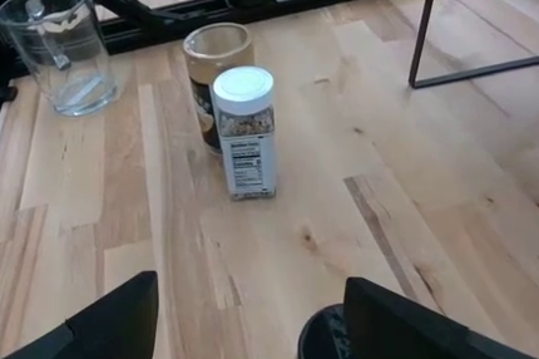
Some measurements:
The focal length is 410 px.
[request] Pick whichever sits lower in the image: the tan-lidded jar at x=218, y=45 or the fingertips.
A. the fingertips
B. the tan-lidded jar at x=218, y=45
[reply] A.
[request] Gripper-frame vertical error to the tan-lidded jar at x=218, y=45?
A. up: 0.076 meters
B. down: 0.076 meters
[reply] A.
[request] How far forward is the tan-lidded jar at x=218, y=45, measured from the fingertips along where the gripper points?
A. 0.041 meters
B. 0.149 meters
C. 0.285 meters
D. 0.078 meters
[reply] C.
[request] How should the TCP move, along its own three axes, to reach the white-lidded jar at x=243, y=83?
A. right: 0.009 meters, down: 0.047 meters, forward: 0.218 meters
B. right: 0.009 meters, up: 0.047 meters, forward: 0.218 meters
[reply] B.
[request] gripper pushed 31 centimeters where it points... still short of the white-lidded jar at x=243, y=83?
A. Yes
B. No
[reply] B.
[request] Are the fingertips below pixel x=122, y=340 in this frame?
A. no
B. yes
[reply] A.
